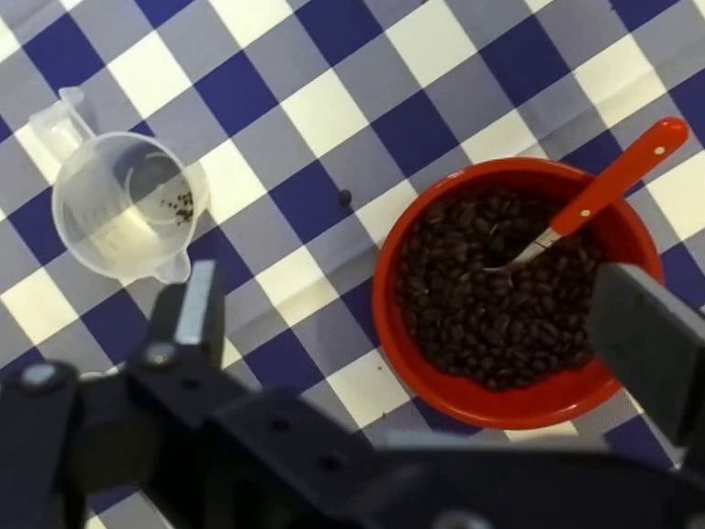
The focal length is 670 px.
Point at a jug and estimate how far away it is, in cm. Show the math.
Position in the image: (128, 196)
Endpoints: (72, 255), (147, 137)
Size in the image = sqrt((147 - 72)^2 + (255 - 137)^2) = 140 px
Actual size ≈ 9.3 cm
Distance = focal length * actual size / size in the image = 670 * 9.3 / 140 = 44.5 cm
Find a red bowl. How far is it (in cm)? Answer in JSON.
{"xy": [553, 400], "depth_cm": 40.7}
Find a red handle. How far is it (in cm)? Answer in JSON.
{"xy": [594, 198], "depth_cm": 36.3}
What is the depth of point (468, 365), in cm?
42.9
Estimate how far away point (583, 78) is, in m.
0.425
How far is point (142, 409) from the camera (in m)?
0.111
